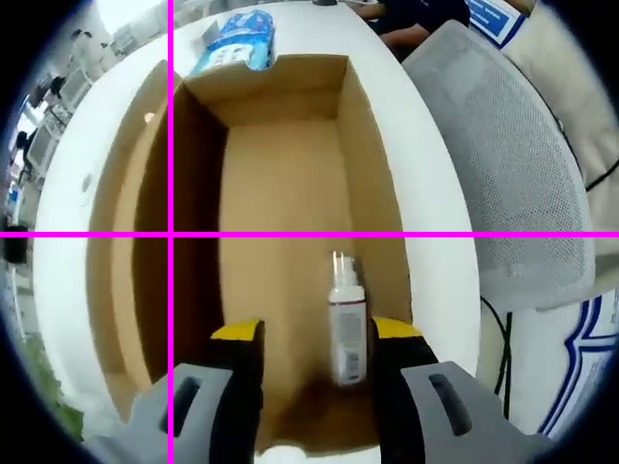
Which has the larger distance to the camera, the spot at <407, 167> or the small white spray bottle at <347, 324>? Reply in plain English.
Probably the spot at <407, 167>.
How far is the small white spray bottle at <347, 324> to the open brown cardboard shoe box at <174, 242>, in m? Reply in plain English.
roughly 0.143 m
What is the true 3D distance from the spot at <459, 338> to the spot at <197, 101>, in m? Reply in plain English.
Somewhere around 0.375 m.
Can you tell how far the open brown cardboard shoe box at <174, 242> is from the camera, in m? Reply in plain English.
About 0.126 m.
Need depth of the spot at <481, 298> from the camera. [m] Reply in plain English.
Looks like 0.183 m.
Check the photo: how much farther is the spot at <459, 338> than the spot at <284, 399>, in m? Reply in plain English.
Approximately 0.024 m.
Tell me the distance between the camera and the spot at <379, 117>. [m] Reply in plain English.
Roughly 0.220 m.
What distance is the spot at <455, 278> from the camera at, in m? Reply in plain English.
Depth: 0.181 m.
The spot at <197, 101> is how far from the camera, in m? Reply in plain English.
0.145 m, roughly.
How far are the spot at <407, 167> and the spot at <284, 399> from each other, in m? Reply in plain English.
That's roughly 0.273 m.
